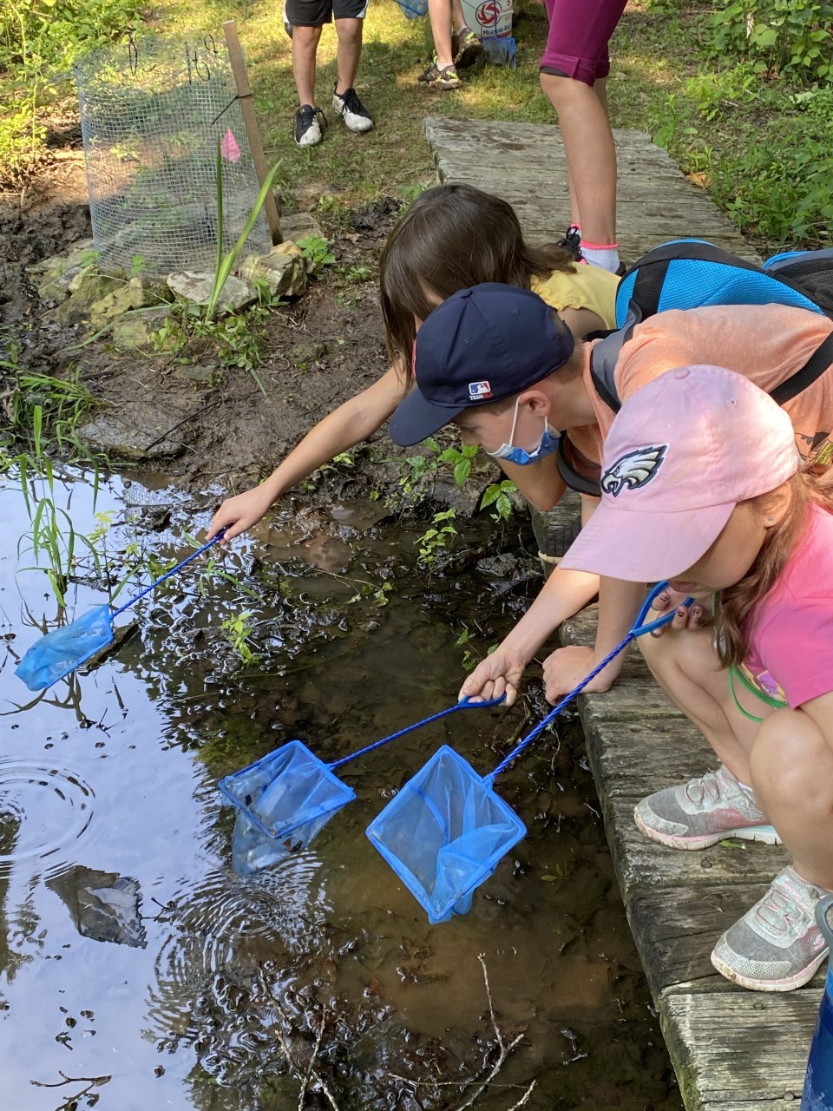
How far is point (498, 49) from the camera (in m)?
7.152
